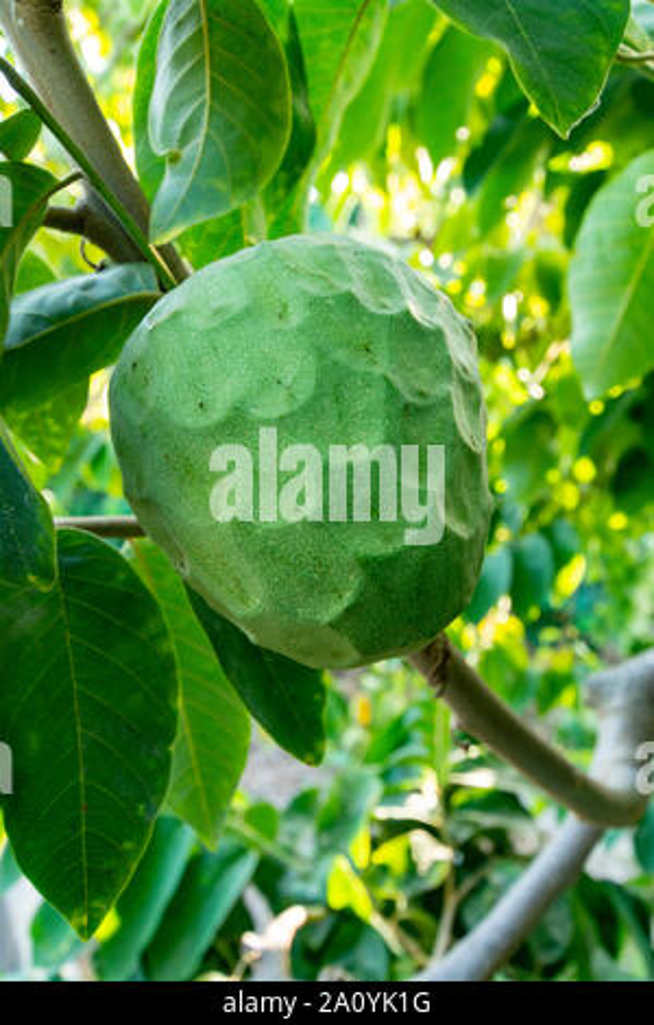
The green fruit located at 317,393 is how far from the camera? Answer in mm.
approximately 374 mm
camera to the thick branch located at 524,742 distance pls
Answer in mm.
approximately 513 mm
If I'm looking through this camera, how far away is the surface at 203,341? Answer in mm.
approximately 381 mm
Which one is more in the foreground, the tree branch located at 517,908 or the green leaf located at 197,707?
the green leaf
